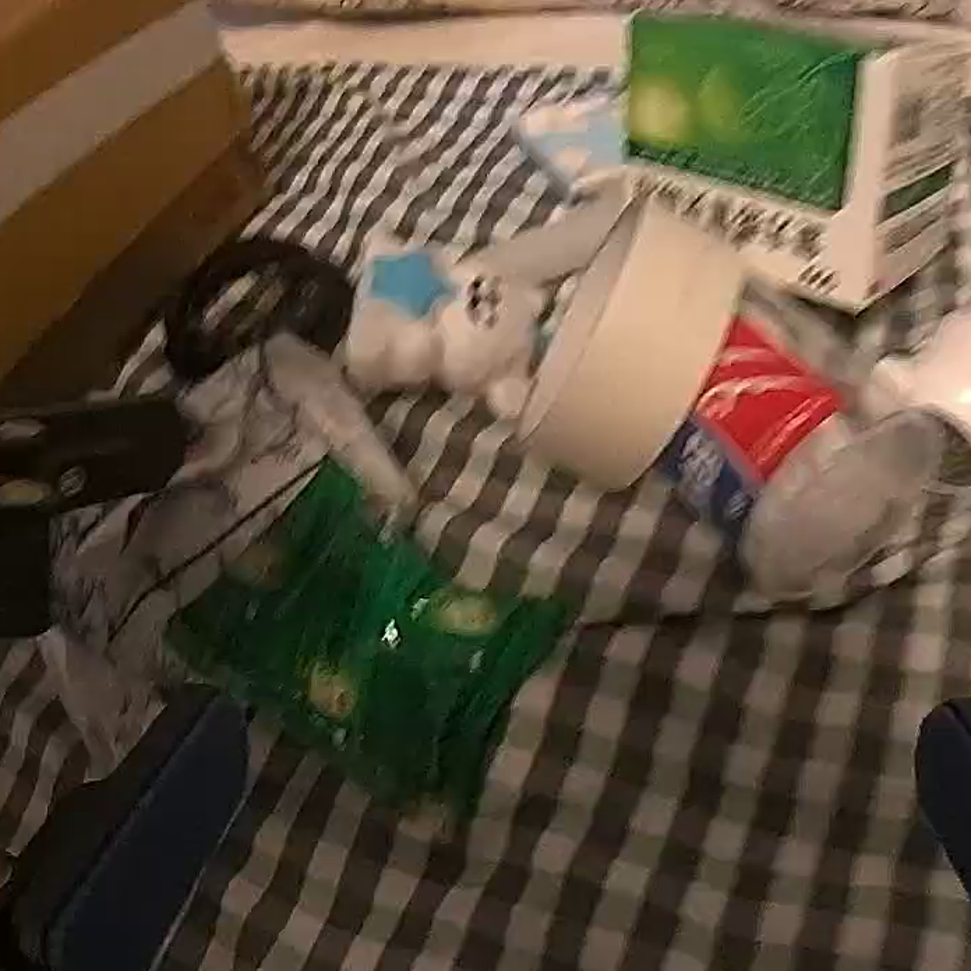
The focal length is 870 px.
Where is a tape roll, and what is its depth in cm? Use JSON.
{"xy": [628, 357], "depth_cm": 21.1}
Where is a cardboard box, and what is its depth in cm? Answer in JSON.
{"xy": [814, 149], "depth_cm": 23.0}
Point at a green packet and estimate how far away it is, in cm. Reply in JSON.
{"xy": [388, 666], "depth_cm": 21.7}
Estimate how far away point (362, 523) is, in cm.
23.5
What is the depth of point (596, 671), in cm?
21.9
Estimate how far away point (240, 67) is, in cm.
50.1
